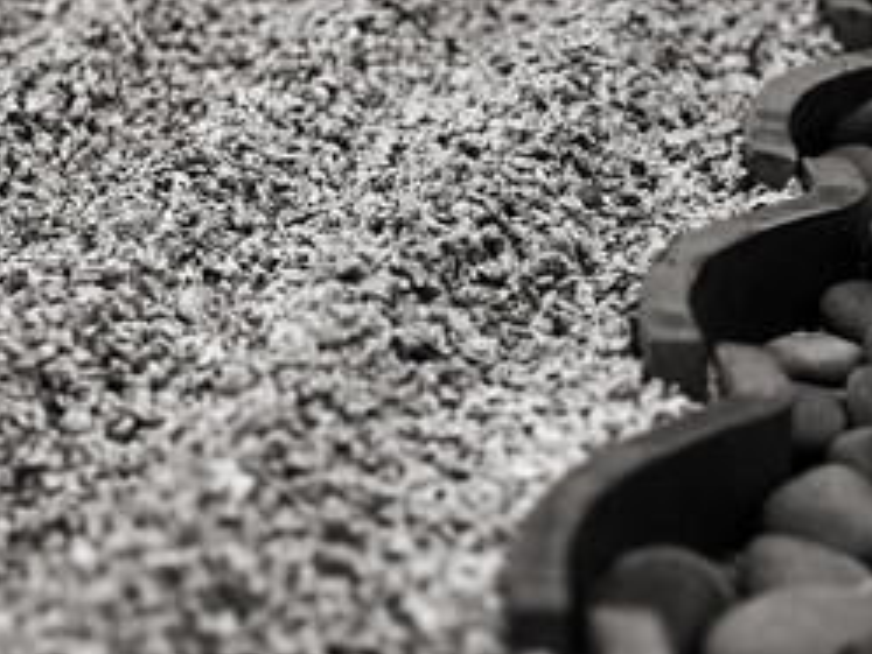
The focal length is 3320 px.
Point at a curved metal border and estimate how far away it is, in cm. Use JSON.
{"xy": [751, 274], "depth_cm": 190.1}
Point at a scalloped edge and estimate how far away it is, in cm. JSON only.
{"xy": [649, 501], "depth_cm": 170.3}
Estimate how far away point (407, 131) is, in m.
2.02
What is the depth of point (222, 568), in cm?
163.2
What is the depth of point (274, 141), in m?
2.01
